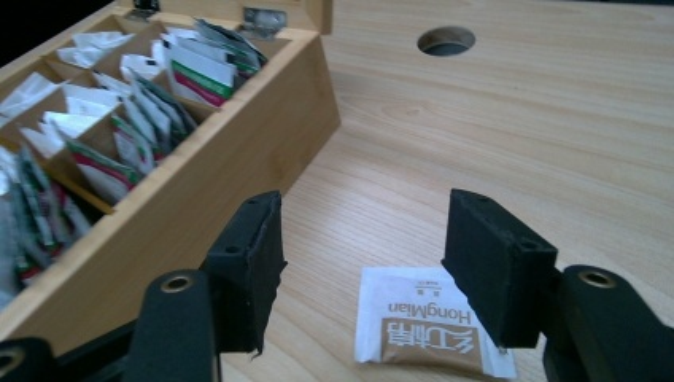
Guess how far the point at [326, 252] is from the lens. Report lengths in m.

0.201 m.

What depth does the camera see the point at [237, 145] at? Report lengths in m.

0.182 m.

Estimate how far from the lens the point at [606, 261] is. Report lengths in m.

0.169 m.

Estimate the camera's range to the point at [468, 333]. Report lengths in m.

0.161 m.

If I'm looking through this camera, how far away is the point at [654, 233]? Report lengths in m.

0.173 m.

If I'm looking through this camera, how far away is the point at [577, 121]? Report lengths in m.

0.225 m.

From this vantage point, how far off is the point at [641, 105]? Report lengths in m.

0.223 m.

